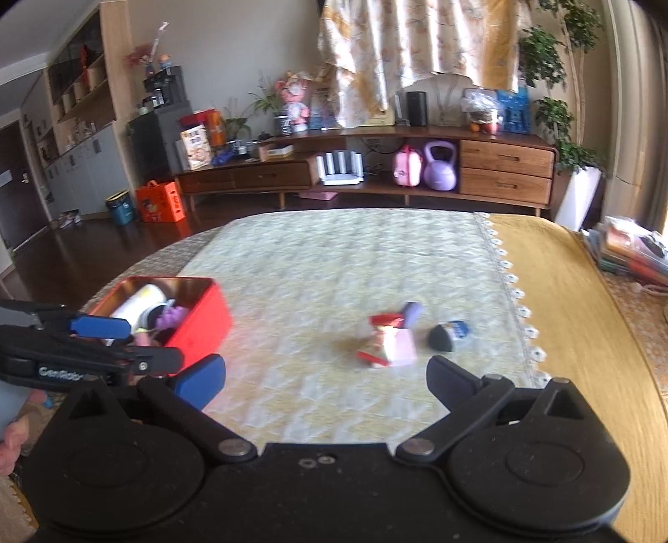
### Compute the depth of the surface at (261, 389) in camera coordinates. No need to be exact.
About 12 inches

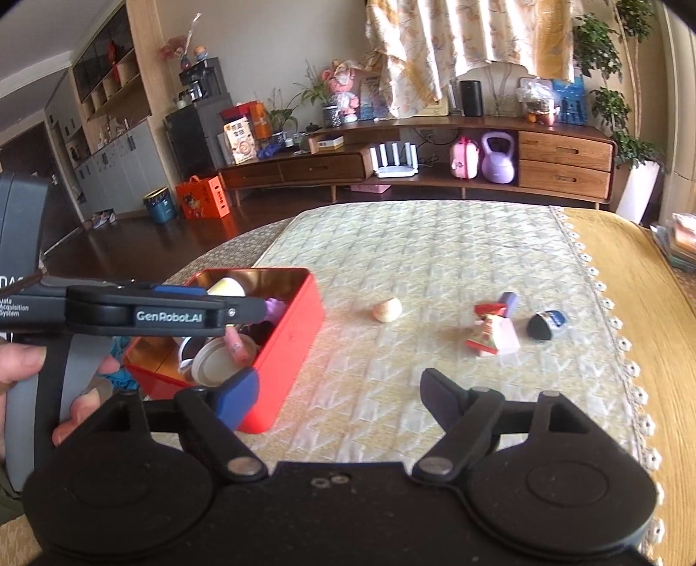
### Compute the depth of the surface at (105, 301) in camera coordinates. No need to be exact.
About 5 inches

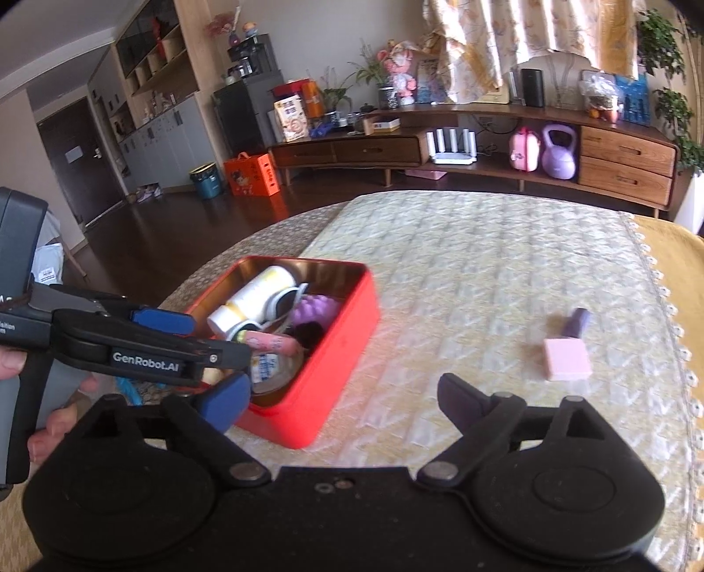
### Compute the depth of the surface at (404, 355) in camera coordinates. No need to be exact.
About 12 inches

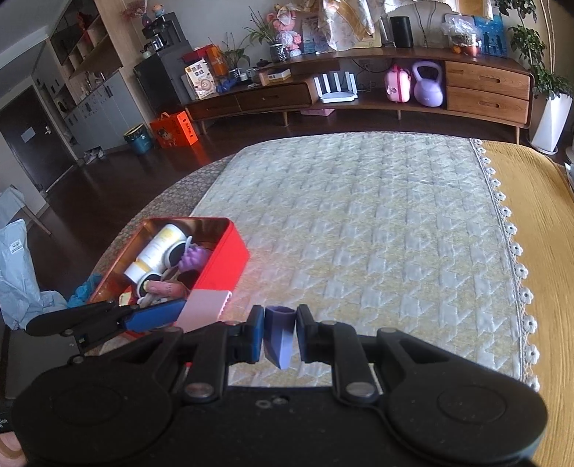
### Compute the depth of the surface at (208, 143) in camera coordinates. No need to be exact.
About 82 inches

